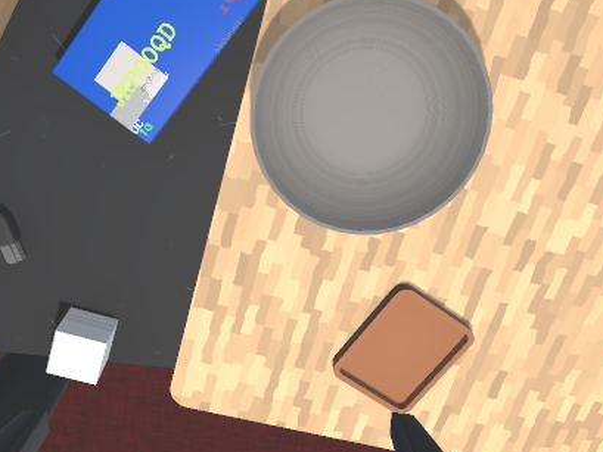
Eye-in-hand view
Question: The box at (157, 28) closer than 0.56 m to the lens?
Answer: yes

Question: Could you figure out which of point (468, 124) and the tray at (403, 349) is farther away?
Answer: the tray at (403, 349)

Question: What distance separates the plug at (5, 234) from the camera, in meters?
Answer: 0.425 m

